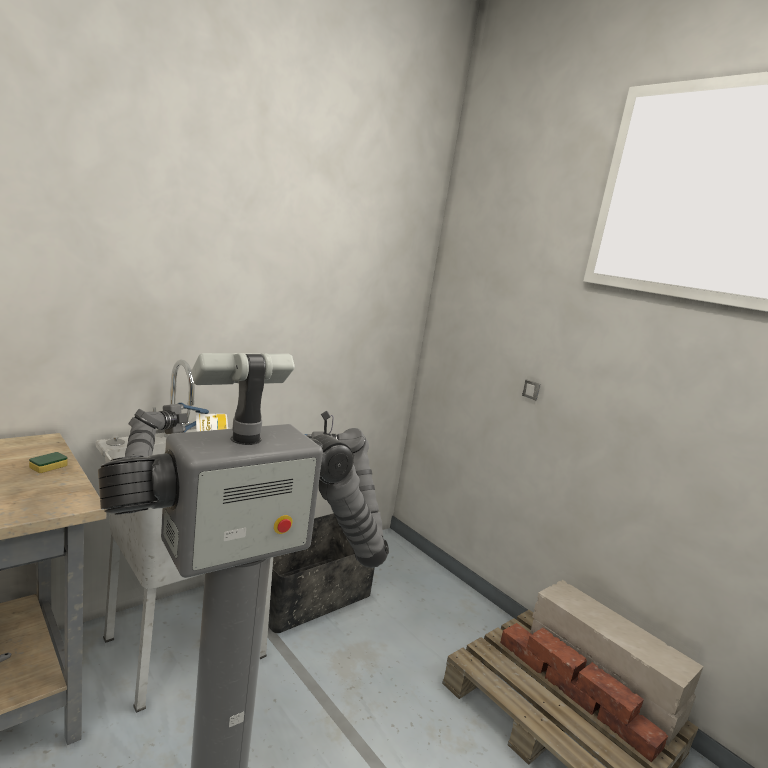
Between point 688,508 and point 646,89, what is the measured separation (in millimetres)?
1695

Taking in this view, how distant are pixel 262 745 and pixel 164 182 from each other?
2108 millimetres

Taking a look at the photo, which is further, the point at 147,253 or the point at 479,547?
the point at 479,547

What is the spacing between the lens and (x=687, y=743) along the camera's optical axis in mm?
2059

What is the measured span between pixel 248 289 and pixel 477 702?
2027 millimetres

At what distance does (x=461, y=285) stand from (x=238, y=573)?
84.83 inches

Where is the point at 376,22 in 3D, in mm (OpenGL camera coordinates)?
(-34, 1642, -2451)

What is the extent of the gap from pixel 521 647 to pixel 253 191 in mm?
2274

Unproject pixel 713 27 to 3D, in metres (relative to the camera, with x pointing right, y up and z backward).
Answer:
(1.229, 1.329, -2.012)

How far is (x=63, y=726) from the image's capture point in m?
1.886

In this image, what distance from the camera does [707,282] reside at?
2.043 meters

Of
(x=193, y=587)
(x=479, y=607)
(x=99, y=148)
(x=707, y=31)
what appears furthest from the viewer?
(x=479, y=607)

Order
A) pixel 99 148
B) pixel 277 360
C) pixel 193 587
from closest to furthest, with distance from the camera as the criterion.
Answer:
pixel 277 360
pixel 99 148
pixel 193 587

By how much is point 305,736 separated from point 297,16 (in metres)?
2.816

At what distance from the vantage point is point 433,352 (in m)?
3.179

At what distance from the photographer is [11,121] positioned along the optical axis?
1.725 meters

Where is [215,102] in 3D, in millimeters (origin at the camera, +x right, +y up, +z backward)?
(-657, 1098, -2104)

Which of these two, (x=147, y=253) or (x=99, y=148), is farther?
(x=147, y=253)

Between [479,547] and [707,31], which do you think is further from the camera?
[479,547]

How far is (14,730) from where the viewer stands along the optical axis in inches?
72.67

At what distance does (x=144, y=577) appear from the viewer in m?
1.844

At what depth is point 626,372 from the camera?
2327 mm

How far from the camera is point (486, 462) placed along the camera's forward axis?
115.24 inches
